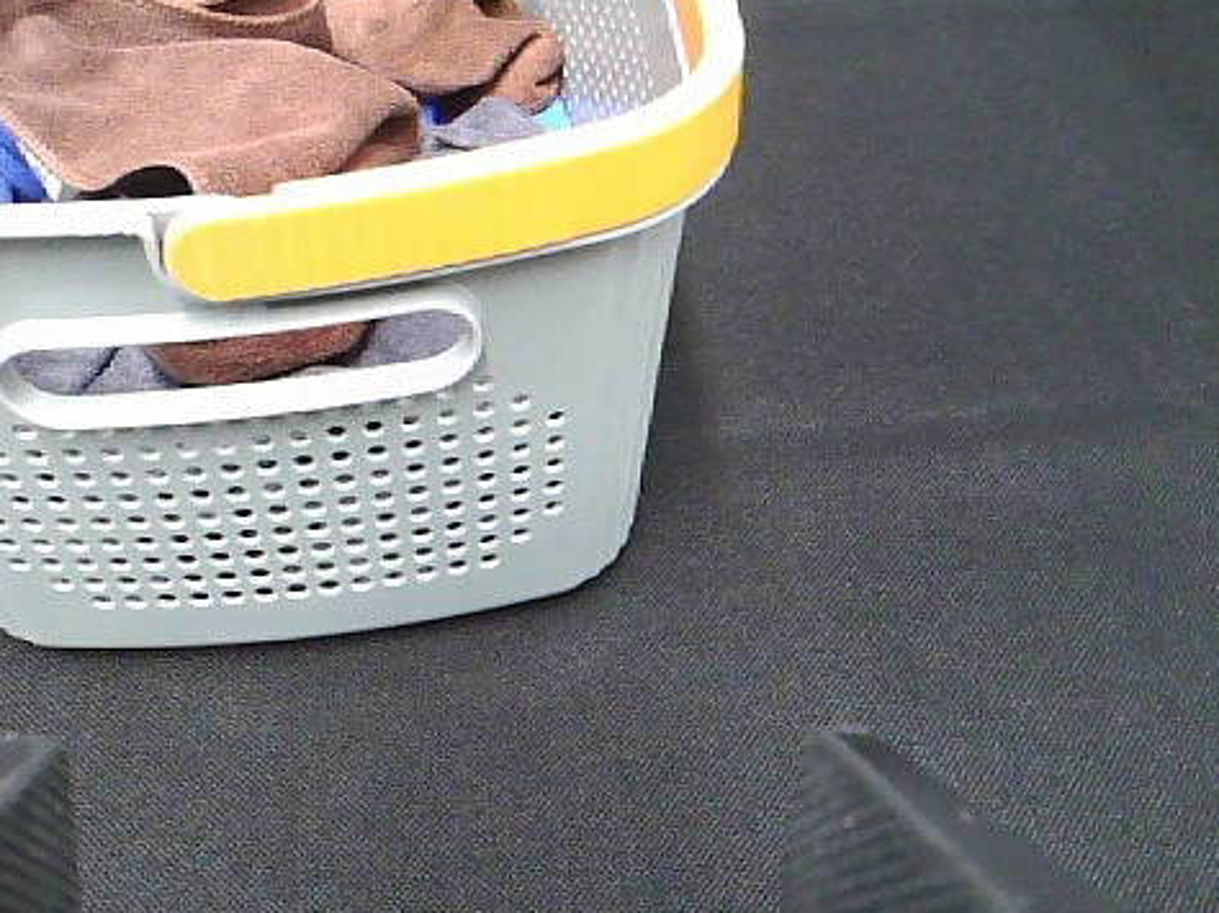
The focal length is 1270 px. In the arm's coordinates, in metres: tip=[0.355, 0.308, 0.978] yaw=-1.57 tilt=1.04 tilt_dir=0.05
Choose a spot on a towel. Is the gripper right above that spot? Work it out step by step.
Towel: pixel (189, 73)
Spot straight below the gripper: below the image
Offset right in the image ≈ -0.091 m
Offset up in the image ≈ 0.342 m
Image right, in the arm's axes = (cos(yaw), sin(yaw)) = (cos(-1.57), sin(-1.57)) = (0.001, -1.000)
Image up, in the arm's axes = (-sin(yaw), cos(yaw)) = (1.000, 0.001)
Move = offset right · image right + offset up · image up = -0.091 · (0.001, -1.000) + 0.342 · (1.000, 0.001) = (0.342, 0.091) m
Target = tip + move = (0.355, 0.308) + (0.342, 0.091) = (0.697, 0.399) m
Length of the move = √(0.342² + 0.091²) = 0.354 m
Lined up (within 0.02 m)? 0.354 ≥ 0.02, so no
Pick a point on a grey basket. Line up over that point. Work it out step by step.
Grey basket: pixel (307, 482)
Spot straight below the gripper: below the image
Offset right in the image ≈ -0.043 m
Offset up in the image ≈ 0.175 m
Image right, in the arm's axes = (cos(yaw), sin(yaw)) = (cos(-1.57), sin(-1.57)) = (0.001, -1.000)
Image up, in the arm's axes = (-sin(yaw), cos(yaw)) = (1.000, 0.001)
Move = offset right · image right + offset up · image up = -0.043 · (0.001, -1.000) + 0.175 · (1.000, 0.001) = (0.175, 0.043) m
Target = tip + move = (0.355, 0.308) + (0.175, 0.043) = (0.530, 0.351) m
Length of the move = √(0.175² + 0.043²) = 0.180 m
Already lined up (within 0.02 m)? 0.180 ≥ 0.02, so no
